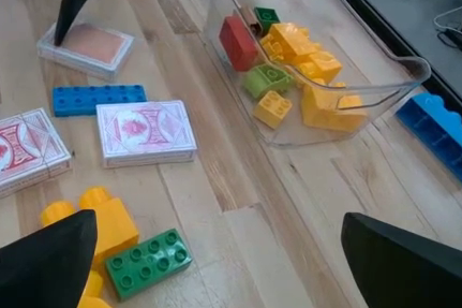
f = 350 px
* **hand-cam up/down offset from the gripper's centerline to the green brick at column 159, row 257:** down by 0.11 m
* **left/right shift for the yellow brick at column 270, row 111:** right by 0.08 m
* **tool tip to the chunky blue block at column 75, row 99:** 0.30 m
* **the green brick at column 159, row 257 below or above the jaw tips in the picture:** below
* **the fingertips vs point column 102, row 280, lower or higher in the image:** higher
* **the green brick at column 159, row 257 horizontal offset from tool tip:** left by 0.04 m
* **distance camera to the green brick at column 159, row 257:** 0.28 m
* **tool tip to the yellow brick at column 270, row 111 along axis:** 0.29 m
